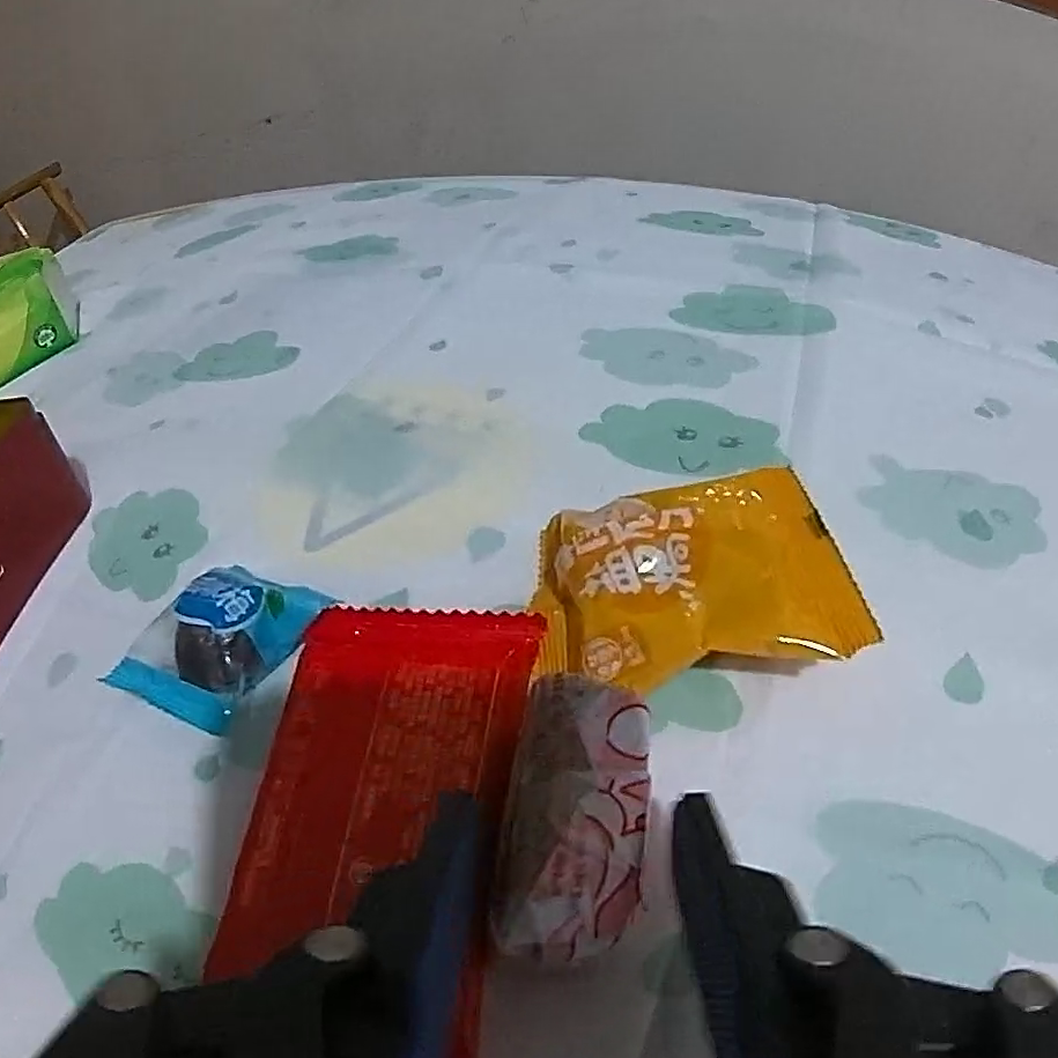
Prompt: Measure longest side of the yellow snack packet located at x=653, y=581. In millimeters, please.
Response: close to 77 mm

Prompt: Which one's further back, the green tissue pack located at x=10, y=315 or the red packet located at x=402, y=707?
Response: That's the green tissue pack.

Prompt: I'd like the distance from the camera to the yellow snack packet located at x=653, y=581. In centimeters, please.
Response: It's about 15.8 cm away.

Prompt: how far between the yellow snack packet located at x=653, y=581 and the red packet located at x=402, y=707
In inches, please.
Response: I'd say 2.4 in.

